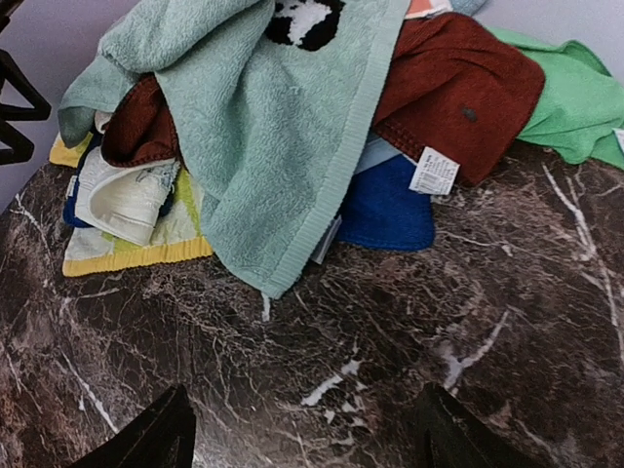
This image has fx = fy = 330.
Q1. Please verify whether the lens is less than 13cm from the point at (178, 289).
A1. No.

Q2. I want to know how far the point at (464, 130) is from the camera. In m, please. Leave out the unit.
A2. 0.188

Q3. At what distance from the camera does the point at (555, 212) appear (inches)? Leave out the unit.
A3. 7.4

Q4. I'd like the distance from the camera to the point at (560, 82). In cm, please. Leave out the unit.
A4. 19.9

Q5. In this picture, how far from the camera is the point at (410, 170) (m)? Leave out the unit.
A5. 0.210

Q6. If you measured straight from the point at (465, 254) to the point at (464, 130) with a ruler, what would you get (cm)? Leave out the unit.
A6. 7.8

